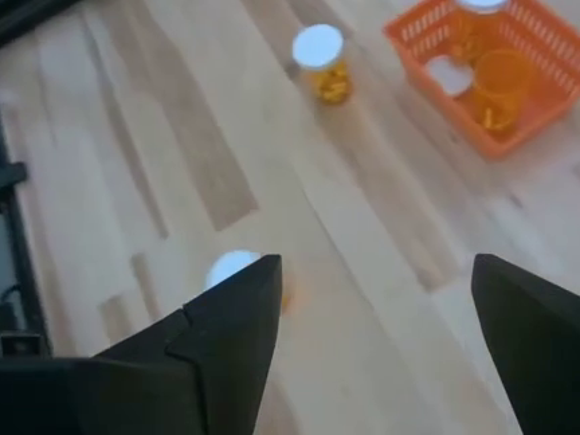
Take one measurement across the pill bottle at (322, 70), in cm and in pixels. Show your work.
True span: about 7.4 cm
Edges: (315, 26), (328, 104)
Apparent span = sqrt((328 - 315)^2 + (104 - 26)^2) = 79 px
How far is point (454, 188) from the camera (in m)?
0.37
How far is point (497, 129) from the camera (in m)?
0.37
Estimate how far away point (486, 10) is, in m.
0.34
